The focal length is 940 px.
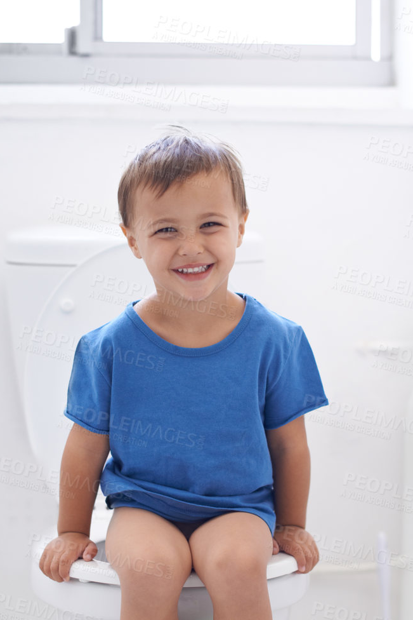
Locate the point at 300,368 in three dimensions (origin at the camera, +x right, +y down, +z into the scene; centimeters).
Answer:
(12, 7, 115)

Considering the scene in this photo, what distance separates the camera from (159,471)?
1.07 meters

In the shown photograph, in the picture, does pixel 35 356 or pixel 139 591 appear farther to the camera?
pixel 35 356

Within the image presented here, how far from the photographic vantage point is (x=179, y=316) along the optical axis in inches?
44.3

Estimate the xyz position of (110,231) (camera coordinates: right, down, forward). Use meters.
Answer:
(-0.15, -0.12, 1.52)

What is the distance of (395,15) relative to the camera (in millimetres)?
1727

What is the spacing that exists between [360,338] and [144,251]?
0.62m

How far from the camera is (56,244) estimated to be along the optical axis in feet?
4.56

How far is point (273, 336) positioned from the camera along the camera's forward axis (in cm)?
113

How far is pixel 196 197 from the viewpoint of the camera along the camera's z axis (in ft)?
3.43

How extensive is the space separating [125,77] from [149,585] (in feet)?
3.29

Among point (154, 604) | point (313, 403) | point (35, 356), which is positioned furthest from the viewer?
point (35, 356)

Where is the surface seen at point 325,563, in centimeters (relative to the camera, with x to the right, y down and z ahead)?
(21, 44, 160)

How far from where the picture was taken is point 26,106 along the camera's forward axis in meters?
1.51

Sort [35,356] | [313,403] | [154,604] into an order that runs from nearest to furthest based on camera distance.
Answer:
[154,604], [313,403], [35,356]

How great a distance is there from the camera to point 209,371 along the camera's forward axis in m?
1.09

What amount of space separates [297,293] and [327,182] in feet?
0.63

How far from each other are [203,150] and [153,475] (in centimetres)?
37

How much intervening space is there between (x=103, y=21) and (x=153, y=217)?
78cm

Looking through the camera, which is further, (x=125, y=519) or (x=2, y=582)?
(x=2, y=582)

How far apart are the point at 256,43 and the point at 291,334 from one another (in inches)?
30.0

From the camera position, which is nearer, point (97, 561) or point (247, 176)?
point (97, 561)

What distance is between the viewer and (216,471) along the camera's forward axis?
1.07 metres
